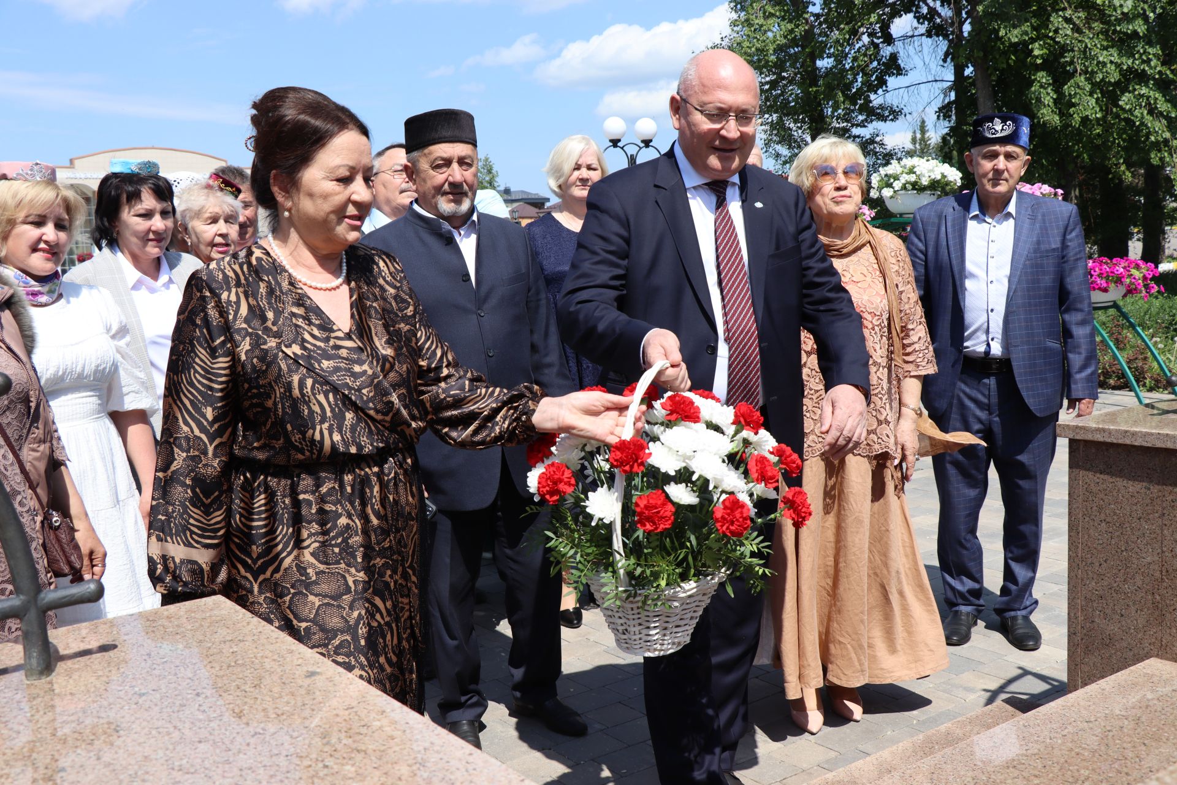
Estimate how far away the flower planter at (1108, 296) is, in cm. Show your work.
Edges: (1090, 298), (1125, 292)
Physical size ≈ 21.3 cm
Size in pixels = √((1125 - 1090)² + (298 - 292)²) = 36 px
Focal length ≈ 1030 px
Depth = focal length · physical size / size in pixels = 1030 · 21.3 / 36 = 609.4 cm
